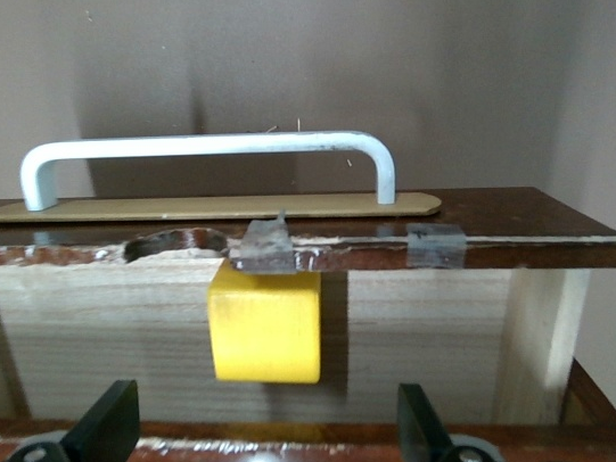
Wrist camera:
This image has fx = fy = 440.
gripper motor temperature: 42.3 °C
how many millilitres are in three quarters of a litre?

750 millilitres

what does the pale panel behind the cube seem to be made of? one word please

wood

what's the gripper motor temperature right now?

the gripper motor is at 42.3 °c.

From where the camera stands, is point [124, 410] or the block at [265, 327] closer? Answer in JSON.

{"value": "point [124, 410]"}

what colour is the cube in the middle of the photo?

bright yellow

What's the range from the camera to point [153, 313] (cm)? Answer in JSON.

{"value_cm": 25.0}

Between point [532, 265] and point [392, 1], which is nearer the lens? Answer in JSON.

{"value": "point [532, 265]"}

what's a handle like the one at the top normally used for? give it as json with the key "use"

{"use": "pulling something open, like a drawer"}

